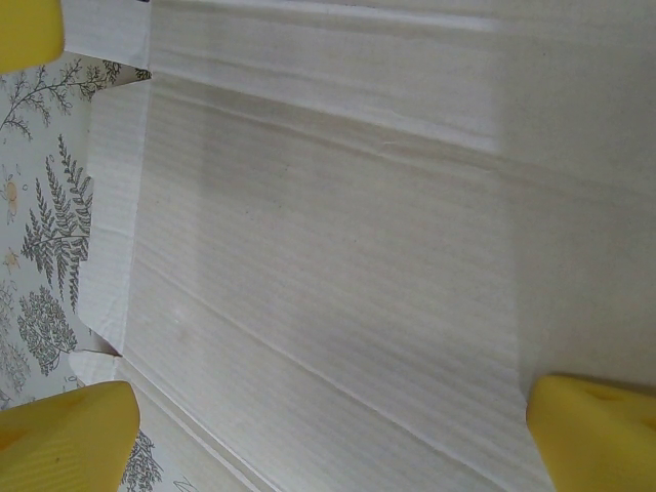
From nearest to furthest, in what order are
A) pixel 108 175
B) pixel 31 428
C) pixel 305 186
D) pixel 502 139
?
1. pixel 31 428
2. pixel 502 139
3. pixel 305 186
4. pixel 108 175

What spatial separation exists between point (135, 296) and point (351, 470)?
0.12 metres

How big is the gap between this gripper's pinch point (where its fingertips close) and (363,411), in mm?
32

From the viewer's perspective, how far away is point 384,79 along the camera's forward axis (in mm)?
104

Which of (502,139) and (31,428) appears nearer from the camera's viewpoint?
(31,428)

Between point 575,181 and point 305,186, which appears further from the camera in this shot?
point 305,186

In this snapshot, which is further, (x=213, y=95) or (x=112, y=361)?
(x=112, y=361)

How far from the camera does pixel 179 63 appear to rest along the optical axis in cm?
14.6

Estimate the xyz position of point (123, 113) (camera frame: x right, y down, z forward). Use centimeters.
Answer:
(-8.8, -5.6, 16.8)

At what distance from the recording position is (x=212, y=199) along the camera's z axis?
145 millimetres

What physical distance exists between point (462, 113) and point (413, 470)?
3.87 inches

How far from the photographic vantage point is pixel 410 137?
10.3 centimetres

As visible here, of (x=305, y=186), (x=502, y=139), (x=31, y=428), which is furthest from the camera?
(x=305, y=186)

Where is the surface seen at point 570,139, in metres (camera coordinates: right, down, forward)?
(0.051, -0.022, 0.084)

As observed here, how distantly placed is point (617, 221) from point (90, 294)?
0.22 meters

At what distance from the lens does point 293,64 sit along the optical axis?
11.9cm

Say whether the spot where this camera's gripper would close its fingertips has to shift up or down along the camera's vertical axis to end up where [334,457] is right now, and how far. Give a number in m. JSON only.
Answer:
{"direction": "down", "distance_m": 0.033}

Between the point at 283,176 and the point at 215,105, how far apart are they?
3.9cm

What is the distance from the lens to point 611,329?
0.08 metres

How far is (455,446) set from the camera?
0.11 m

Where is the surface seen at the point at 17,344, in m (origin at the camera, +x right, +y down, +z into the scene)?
(-0.209, 0.066, 0.264)

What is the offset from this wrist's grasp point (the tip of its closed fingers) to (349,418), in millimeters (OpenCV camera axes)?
(4, 18, 30)

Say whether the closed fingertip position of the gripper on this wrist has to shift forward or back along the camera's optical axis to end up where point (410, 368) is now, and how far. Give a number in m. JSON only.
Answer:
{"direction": "forward", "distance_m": 0.017}

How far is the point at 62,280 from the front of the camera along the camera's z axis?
0.22 metres

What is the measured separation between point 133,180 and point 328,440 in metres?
0.13

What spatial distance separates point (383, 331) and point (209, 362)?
0.08 metres

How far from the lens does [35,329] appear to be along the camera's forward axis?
0.805ft
